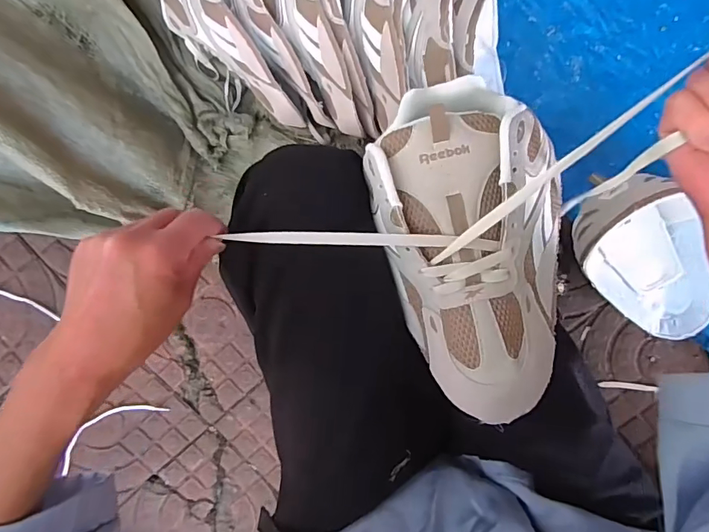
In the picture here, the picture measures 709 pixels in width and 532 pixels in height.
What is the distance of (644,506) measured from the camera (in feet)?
1.135

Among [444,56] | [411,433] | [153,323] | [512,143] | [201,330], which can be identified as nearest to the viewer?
[153,323]

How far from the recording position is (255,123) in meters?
0.671

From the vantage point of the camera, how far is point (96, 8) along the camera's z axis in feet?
1.940

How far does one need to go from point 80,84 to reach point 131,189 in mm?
137

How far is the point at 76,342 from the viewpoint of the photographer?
0.258 metres

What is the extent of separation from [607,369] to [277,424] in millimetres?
539

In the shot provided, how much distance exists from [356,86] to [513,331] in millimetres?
393

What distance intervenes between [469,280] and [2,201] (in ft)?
1.962

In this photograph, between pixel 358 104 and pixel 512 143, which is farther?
pixel 358 104

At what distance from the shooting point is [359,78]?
574mm

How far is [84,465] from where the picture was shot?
0.787 m

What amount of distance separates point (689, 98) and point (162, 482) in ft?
2.918

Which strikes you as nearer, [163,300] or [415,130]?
[163,300]

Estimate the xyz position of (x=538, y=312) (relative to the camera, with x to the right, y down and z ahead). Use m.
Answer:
(0.134, 0.033, 0.332)

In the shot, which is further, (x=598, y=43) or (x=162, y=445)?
(x=162, y=445)

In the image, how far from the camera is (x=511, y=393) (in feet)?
0.989

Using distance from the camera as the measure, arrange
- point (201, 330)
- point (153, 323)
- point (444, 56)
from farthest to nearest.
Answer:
point (201, 330), point (444, 56), point (153, 323)

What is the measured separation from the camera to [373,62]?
0.560 metres

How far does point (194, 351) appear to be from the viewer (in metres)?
0.770

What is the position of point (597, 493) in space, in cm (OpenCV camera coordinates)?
(18.4, 17.2, 34.3)

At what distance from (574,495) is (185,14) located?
2.129 feet

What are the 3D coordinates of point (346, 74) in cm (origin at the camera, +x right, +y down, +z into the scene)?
(-0.9, -23.5, 57.3)
